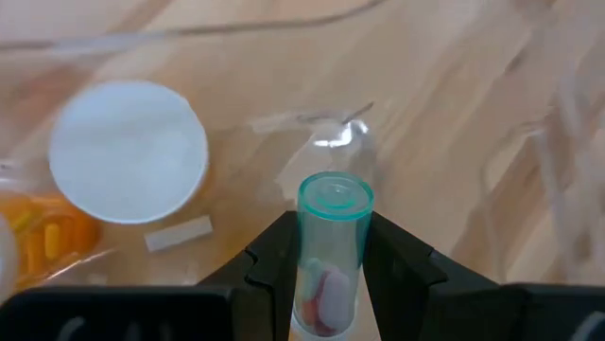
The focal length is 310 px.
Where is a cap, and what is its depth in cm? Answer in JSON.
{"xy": [335, 193], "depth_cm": 9.5}
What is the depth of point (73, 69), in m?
0.152
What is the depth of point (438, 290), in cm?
5.7
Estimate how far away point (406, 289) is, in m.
0.066
